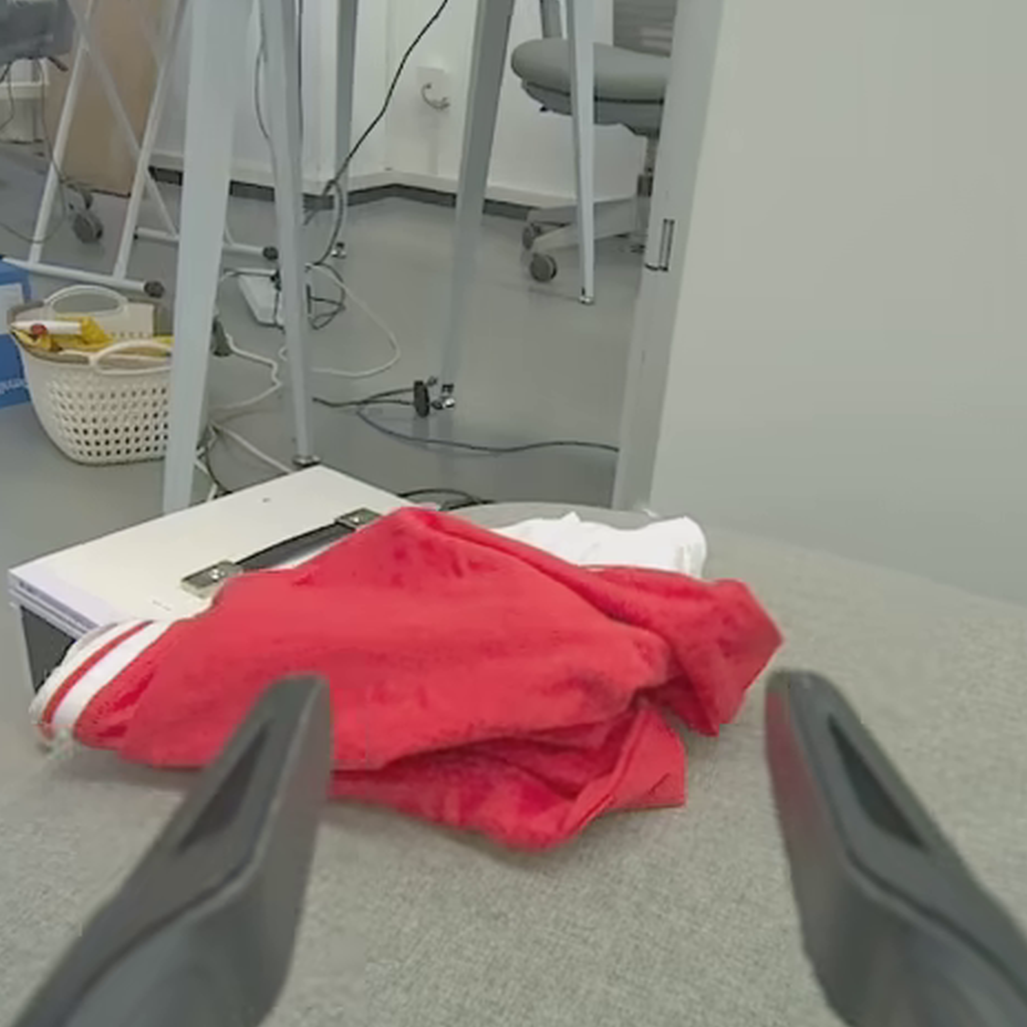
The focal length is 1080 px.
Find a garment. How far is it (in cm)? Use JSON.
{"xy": [512, 662], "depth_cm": 30.9}
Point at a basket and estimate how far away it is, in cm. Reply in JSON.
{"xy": [98, 390], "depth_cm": 138.5}
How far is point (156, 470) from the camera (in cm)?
145.2
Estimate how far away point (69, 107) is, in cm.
223.3
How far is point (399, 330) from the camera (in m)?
2.101
